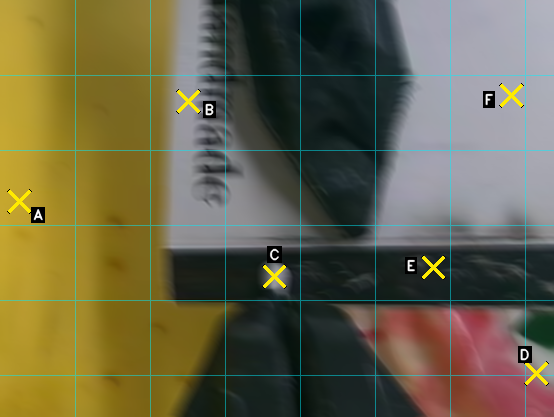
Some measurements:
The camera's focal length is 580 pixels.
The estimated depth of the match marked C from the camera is 10.7 cm.
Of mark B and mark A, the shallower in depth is mark B.
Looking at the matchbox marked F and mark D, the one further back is mark D.
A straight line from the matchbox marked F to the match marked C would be 5.3 cm long.
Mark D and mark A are 15.5 cm apart.
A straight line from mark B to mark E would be 5.6 cm long.
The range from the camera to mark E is 10.4 cm.
